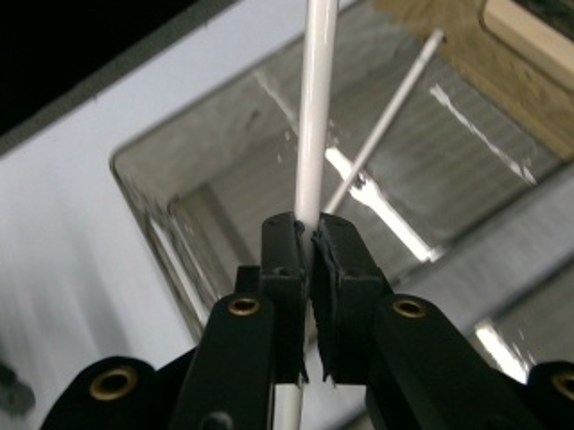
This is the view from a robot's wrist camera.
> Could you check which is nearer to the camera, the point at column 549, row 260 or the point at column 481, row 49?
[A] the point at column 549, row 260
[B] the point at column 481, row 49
A
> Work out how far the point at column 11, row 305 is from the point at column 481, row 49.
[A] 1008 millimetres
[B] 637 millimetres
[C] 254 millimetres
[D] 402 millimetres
D
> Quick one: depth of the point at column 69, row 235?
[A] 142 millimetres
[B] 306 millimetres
B
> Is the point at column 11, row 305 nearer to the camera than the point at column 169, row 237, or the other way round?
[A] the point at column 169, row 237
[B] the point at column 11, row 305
A
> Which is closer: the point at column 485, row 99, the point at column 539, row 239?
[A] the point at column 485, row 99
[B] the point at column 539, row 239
B
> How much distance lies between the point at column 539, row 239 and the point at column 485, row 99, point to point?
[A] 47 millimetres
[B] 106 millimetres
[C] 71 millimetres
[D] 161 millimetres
B
